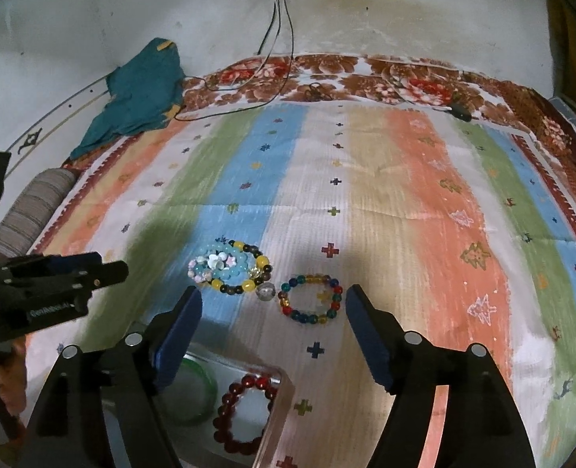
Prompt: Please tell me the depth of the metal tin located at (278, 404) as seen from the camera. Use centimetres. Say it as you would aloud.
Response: Thirteen centimetres.

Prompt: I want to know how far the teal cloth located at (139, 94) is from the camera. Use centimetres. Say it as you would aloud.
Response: Sixty-seven centimetres.

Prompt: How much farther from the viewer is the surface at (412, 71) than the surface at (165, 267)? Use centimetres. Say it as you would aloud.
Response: Thirty-one centimetres.

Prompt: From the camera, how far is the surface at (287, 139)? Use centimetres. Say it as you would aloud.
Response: Forty-six centimetres.

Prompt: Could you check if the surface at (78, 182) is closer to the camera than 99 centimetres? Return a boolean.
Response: True

